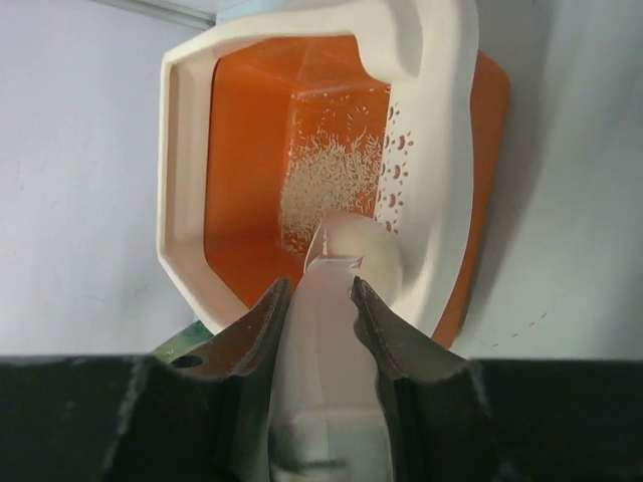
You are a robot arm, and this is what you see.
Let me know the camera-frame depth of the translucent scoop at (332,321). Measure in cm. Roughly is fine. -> Along the camera's viewing axis, the translucent scoop at (332,321) is 12 centimetres out.
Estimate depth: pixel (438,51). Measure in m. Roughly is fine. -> The distance from the camera to pixel (438,51) is 0.19 metres.
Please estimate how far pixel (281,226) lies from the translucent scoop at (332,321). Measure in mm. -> The estimated distance from the translucent scoop at (332,321) to pixel (281,226) is 441 millimetres.
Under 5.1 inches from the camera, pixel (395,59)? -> No
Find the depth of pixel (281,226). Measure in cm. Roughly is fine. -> The camera is separated from pixel (281,226) by 55 centimetres.
